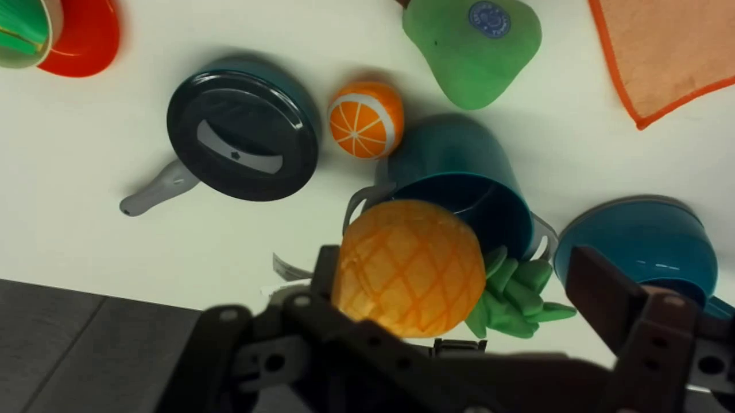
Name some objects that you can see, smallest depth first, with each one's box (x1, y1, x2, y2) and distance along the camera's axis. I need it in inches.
- toy pineapple: [332, 200, 486, 338], 9.0 in
- green toy pear: [397, 0, 542, 110], 9.4 in
- teal toy pot: [344, 115, 558, 259], 10.8 in
- orange cloth: [589, 0, 735, 130], 11.1 in
- toy orange slice: [328, 82, 404, 159], 11.3 in
- red plate: [38, 0, 120, 77], 11.5 in
- teal toy pot: [554, 196, 733, 317], 13.2 in

